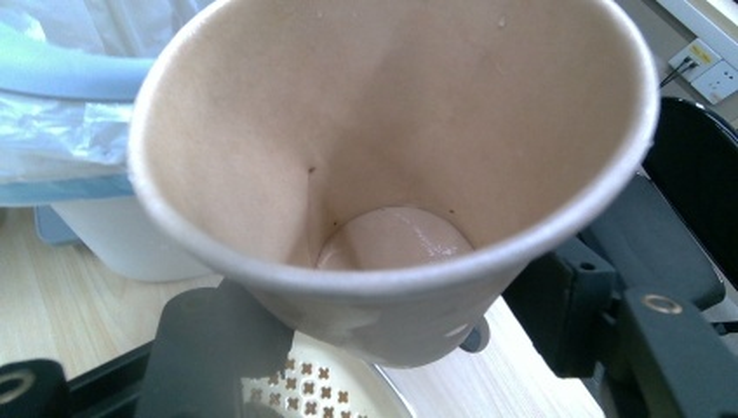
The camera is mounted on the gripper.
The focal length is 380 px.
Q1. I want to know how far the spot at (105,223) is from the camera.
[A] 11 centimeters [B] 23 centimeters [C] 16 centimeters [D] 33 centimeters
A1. [B]

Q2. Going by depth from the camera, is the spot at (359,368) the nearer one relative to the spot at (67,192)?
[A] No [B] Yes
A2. [A]

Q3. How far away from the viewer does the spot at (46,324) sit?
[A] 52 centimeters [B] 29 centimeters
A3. [B]

